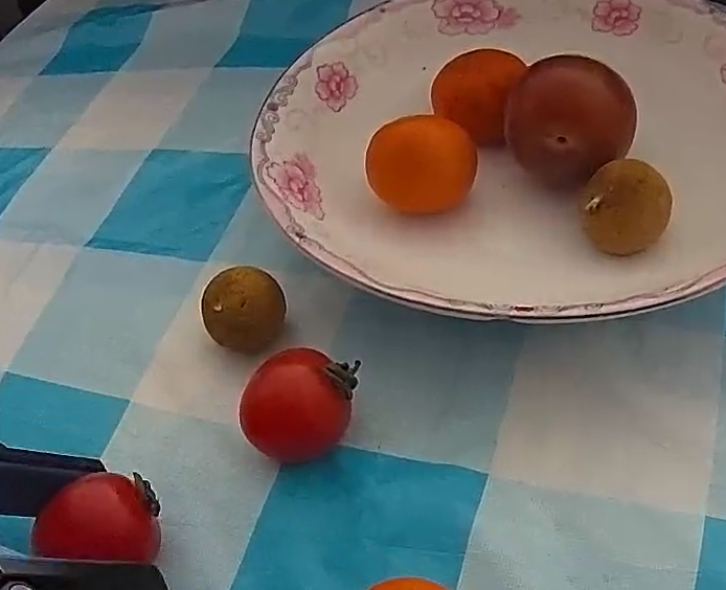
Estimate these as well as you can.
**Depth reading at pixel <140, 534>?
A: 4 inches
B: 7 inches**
B

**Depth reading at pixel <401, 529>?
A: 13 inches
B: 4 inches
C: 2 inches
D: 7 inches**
D

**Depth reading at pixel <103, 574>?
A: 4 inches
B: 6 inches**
B

